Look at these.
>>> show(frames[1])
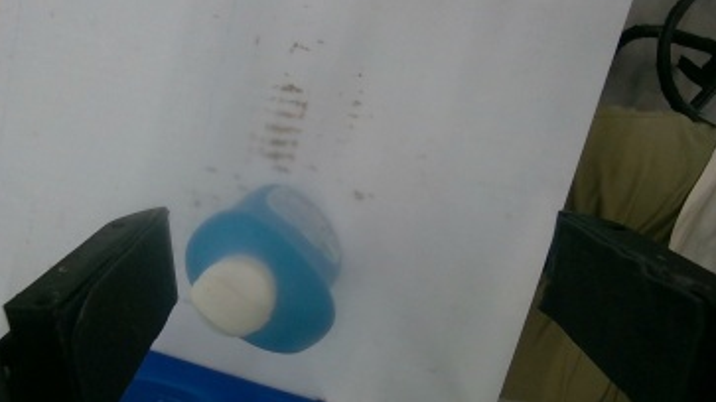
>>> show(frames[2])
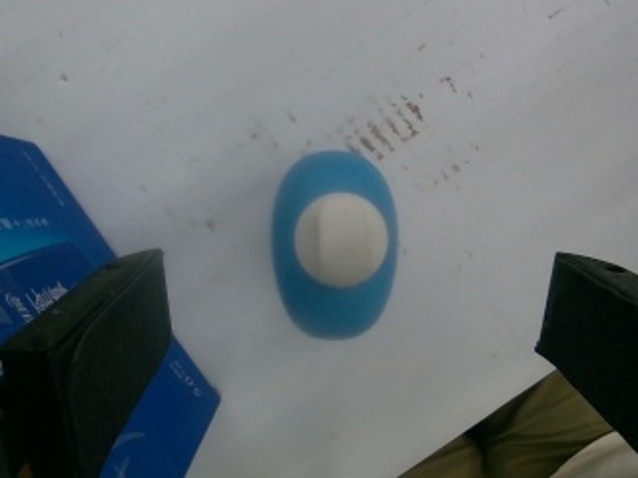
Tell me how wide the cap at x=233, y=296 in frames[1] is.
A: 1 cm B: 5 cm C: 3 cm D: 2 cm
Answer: C
